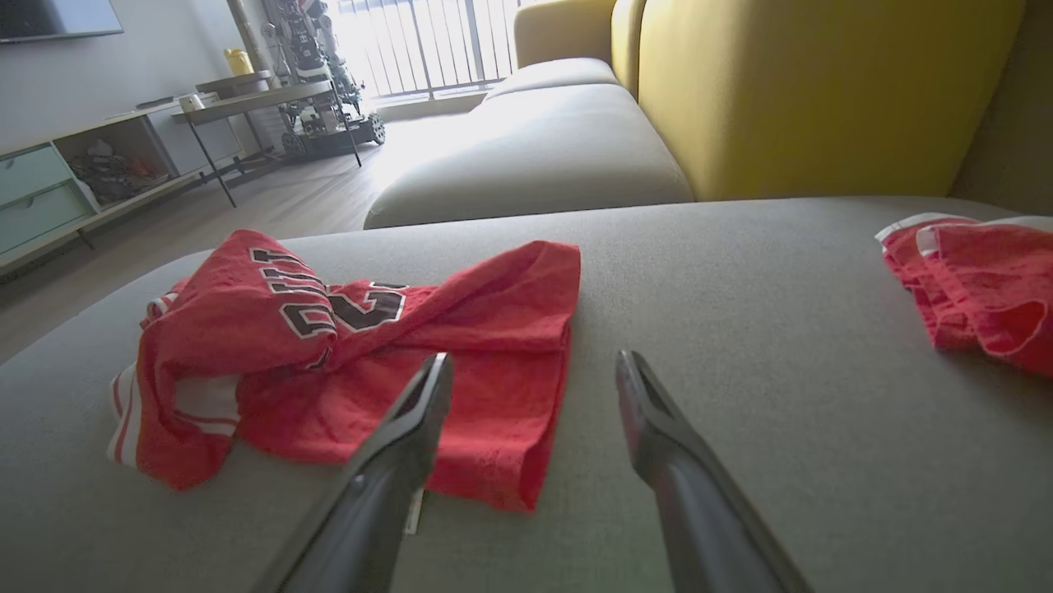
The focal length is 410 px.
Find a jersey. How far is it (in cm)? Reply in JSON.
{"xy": [370, 371], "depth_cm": 25.6}
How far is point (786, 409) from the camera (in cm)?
20.8
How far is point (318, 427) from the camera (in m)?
0.232
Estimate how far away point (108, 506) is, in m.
0.226
